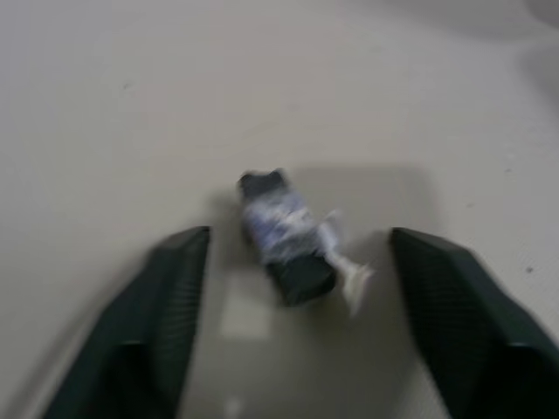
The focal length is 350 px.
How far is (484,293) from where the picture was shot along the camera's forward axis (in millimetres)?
66

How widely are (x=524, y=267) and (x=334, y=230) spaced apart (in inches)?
2.29

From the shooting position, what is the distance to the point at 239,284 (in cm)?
9.9

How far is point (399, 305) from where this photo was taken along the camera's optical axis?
0.310ft

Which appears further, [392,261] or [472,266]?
[392,261]

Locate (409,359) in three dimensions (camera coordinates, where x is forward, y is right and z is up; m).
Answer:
(0.086, 0.033, -0.037)

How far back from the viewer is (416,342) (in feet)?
0.267

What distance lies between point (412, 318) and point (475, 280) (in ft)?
0.069

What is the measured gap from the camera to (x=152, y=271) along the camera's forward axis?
0.235 ft

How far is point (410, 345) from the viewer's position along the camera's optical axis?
88mm

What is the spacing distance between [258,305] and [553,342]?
65 millimetres

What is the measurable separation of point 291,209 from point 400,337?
4.4 centimetres

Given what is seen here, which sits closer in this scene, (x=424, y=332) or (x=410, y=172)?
(x=424, y=332)

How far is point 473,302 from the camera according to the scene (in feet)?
0.217

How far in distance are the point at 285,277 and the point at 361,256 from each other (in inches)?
1.11

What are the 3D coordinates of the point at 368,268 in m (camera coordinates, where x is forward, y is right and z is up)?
(0.099, 0.026, -0.017)

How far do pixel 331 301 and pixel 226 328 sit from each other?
0.097ft

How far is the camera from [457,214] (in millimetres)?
110

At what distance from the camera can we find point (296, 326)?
0.093 metres

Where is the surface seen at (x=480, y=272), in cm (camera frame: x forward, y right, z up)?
(7.1, 4.2, -1.3)
